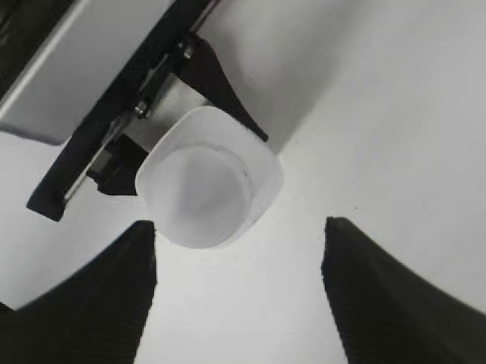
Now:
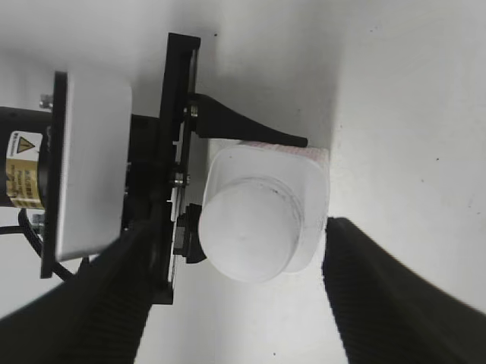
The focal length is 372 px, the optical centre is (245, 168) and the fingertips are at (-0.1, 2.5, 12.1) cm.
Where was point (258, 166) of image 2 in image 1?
[232, 140]
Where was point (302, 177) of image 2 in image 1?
[266, 170]
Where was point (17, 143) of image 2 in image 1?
out of view
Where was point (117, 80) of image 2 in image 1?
out of view
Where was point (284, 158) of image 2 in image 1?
[258, 145]
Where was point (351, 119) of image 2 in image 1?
[307, 141]
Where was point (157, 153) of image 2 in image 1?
[132, 69]
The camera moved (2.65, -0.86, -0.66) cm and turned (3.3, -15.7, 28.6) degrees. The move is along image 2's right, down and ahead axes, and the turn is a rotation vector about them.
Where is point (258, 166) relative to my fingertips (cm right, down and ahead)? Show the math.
In image 1: (232, 140)
Lens distortion: small
With the camera's turn undone = (232, 140) rotated by (-3.3, 15.7, -28.6) degrees = (324, 145)
Shift in x = 324 - 258 = 66 px
Pixels from centre = 324 - 245 = 79 px
Depth = (focal length * move right - pixels from centre * move ahead) / shift = (372 * 2.65 - 79 * (-0.66)) / 66 = (985.8 - (-52.14)) / 66 = 1037.94 / 66 = 15.7 cm
Right of the camera = (x - centre x) * depth / focal length = (258 - 245) * 15.7 / 372 = 0.5 cm
Down from the camera = (y - centre y) * depth / focal length = (166 - 168) * 15.7 / 372 = -0.1 cm
Offset = (right, down, depth) - fingertips = (0.5, -0.1, 15.7) - (-0.1, 2.5, 12.1) = (0.6, -2.6, 3.6) cm
Is that point where the fingertips would close? no
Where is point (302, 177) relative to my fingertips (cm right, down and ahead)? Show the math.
In image 1: (266, 170)
Lens distortion: small
With the camera's turn undone = (266, 170) rotated by (-3.3, 15.7, -28.6) degrees = (372, 154)
Shift in x = 372 - 302 = 70 px
Pixels from centre = 372 - 245 = 127 px
Depth = (focal length * move right - pixels from centre * move ahead) / shift = (372 * 2.65 - 127 * (-0.66)) / 70 = (985.8 - (-83.82)) / 70 = 1069.62 / 70 = 15.3 cm
Right of the camera = (x - centre x) * depth / focal length = (302 - 245) * 15.3 / 372 = 2.3 cm
Down from the camera = (y - centre y) * depth / focal length = (177 - 168) * 15.3 / 372 = 0.4 cm
Offset = (right, down, depth) - fingertips = (2.3, 0.4, 15.3) - (-0.1, 2.5, 12.1) = (2.4, -2.1, 3.2) cm
Is that point where the fingertips would close? no
